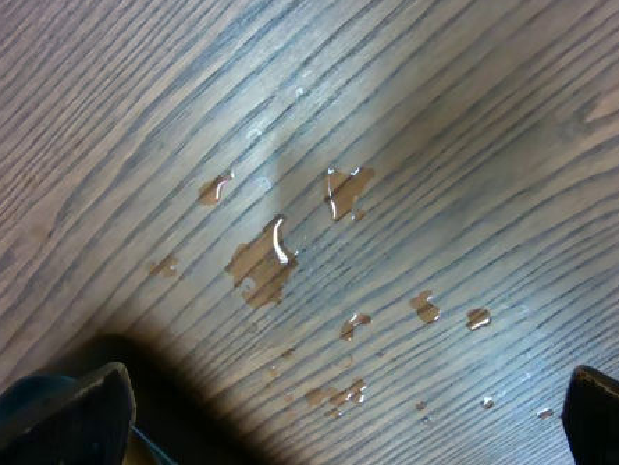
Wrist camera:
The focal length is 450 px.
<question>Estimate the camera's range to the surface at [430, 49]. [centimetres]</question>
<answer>17.9 cm.</answer>
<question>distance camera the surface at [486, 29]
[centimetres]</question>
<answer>17.3 cm.</answer>
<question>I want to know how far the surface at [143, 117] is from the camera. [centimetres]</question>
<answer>20.4 cm.</answer>
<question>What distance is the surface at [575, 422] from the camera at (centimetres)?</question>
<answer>8.8 cm.</answer>
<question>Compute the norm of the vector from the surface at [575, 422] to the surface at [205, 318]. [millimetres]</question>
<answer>176 mm.</answer>
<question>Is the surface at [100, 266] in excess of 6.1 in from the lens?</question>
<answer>Yes.</answer>
